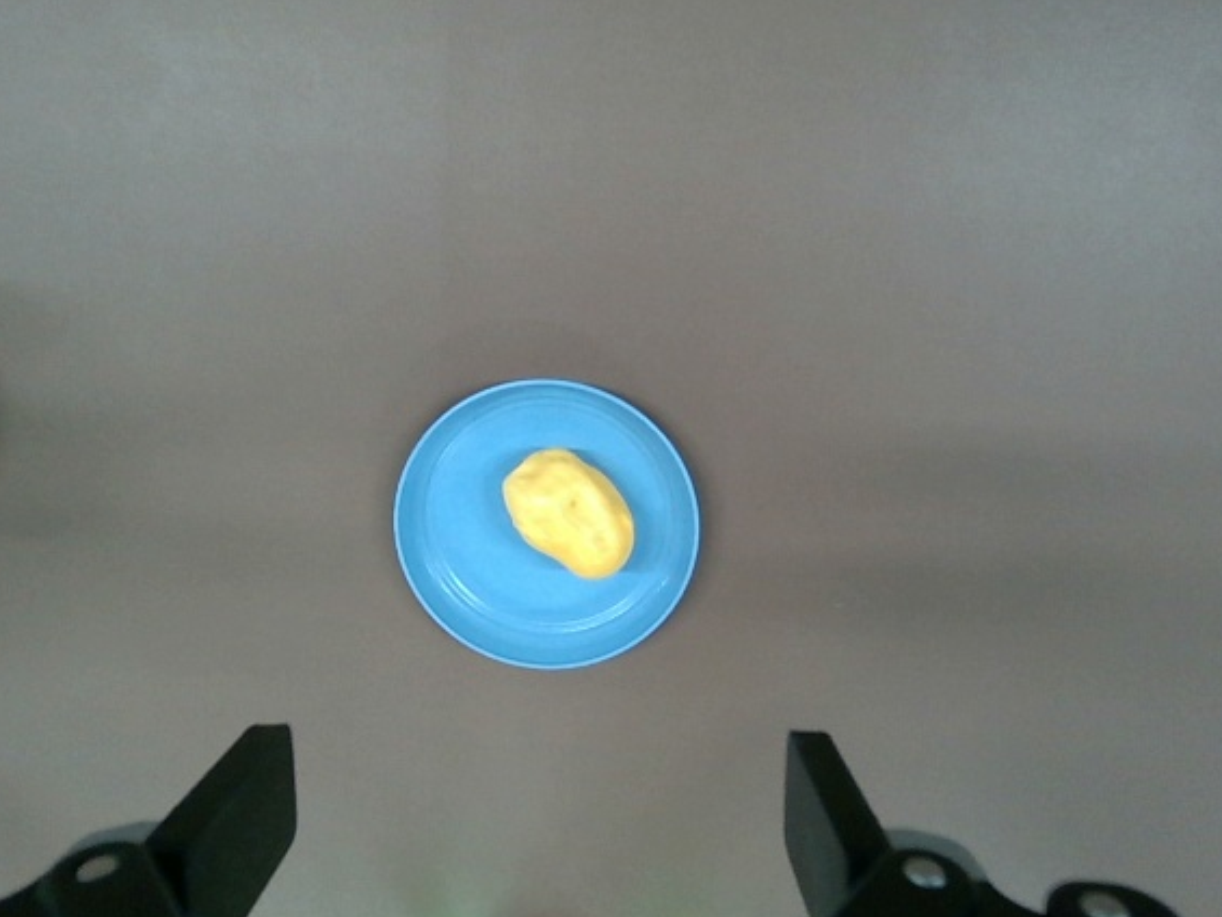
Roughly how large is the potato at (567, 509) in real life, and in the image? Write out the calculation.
Real span ~ 8.8 cm
Edges: (511, 472), (630, 551)
Apparent span = sqrt((630 - 511)**2 + (551 - 472)**2) = 143 px
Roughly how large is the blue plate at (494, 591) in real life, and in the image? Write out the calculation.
Real span ~ 19.8 cm
Edges: (394, 525), (697, 525)
Apparent span = 697 - 394 = 303 px
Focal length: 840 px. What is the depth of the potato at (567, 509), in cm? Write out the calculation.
Depth = focal length * real span / apparent span = 840 * 8.8 / 143 = 51.7 cm
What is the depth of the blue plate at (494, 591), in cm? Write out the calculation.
Depth = focal length * real span / apparent span = 840 * 19.8 / 303 = 54.9 cm
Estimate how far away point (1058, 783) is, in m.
0.60
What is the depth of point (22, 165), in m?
0.52
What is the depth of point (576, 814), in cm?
61.8
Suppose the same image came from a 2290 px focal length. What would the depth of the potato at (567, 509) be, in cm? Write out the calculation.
Depth = focal length * real span / apparent span = 2290 * 8.8 / 143 = 140.9 cm
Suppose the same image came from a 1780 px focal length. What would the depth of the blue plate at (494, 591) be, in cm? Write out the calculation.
Depth = focal length * real span / apparent span = 1780 * 19.8 / 303 = 116.3 cm
